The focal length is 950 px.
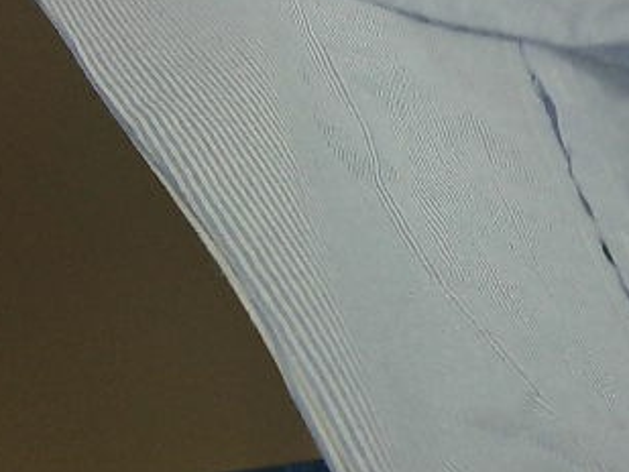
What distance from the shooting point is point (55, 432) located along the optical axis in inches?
16.37

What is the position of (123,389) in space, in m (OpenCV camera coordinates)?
(-0.083, 0.067, 0.423)

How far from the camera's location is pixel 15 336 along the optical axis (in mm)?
411

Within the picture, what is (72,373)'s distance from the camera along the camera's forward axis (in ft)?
1.370

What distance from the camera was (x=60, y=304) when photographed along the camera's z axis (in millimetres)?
417

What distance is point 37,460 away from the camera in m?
0.413

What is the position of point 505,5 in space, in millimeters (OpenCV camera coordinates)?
(88, -106, 426)

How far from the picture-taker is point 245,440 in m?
0.439

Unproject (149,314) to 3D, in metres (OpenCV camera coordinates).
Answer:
(-0.073, 0.034, 0.427)

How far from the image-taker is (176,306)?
0.430m

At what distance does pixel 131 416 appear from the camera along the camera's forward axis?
1.391ft

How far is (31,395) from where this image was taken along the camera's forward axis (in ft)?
1.355
